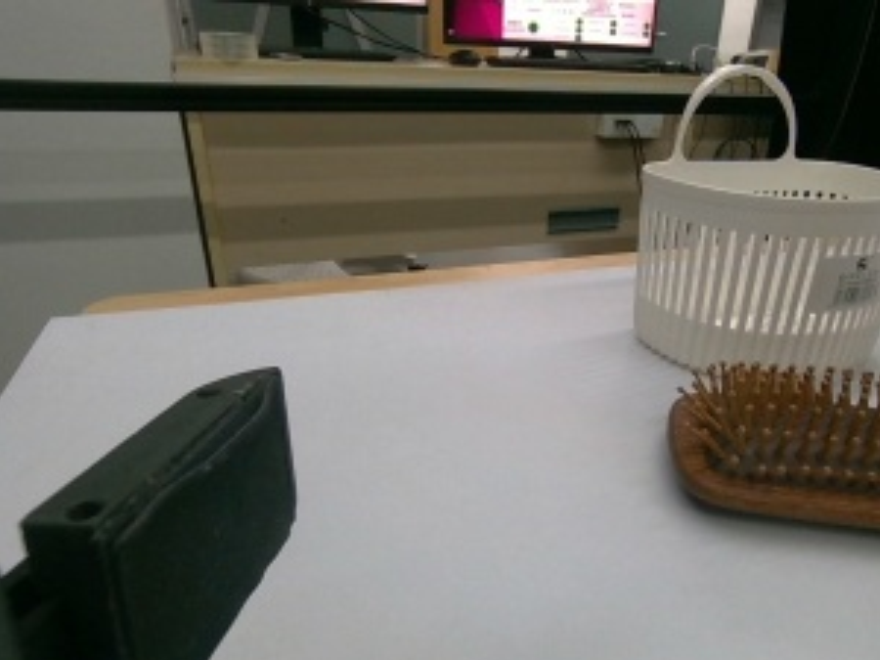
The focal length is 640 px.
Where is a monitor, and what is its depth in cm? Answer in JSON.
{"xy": [538, 36], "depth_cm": 173.4}
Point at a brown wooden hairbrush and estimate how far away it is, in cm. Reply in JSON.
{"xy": [822, 467], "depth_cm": 23.7}
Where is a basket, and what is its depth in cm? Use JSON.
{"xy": [775, 239], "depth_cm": 30.3}
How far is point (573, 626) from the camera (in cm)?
19.2
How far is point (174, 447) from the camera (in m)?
0.068
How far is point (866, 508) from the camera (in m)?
0.227
